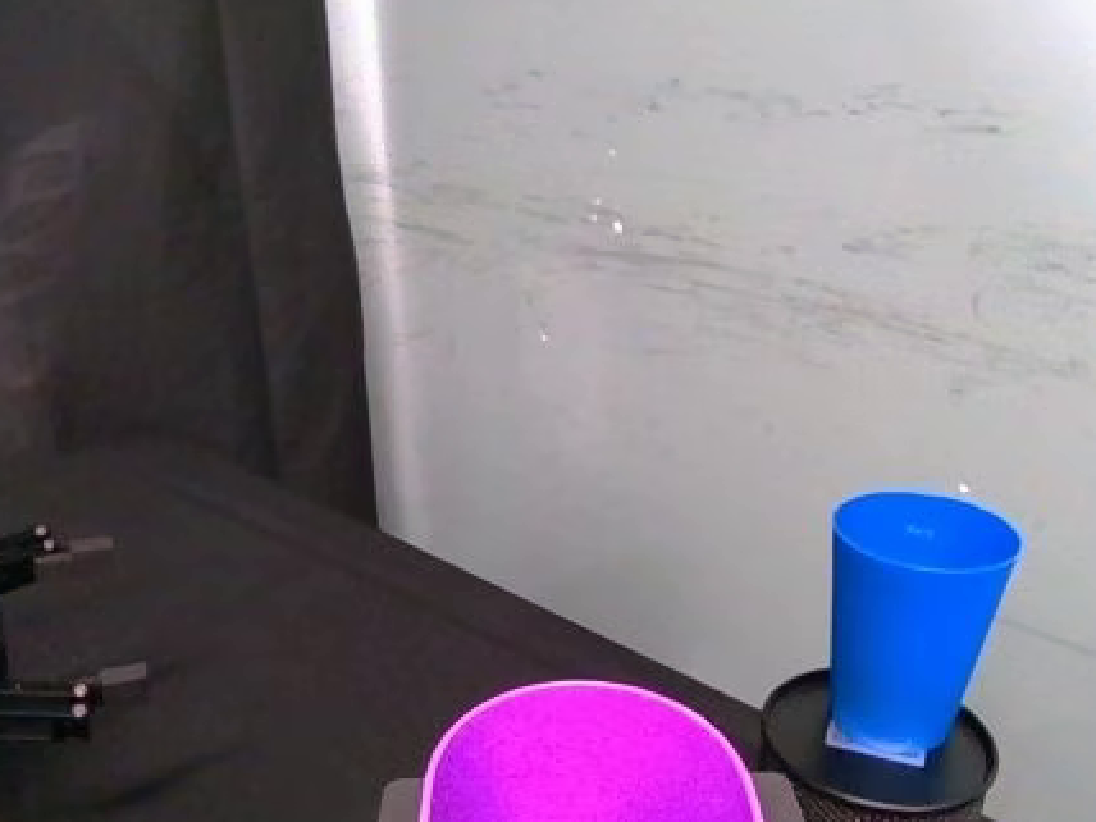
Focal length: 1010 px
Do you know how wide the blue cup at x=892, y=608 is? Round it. 0.05 meters
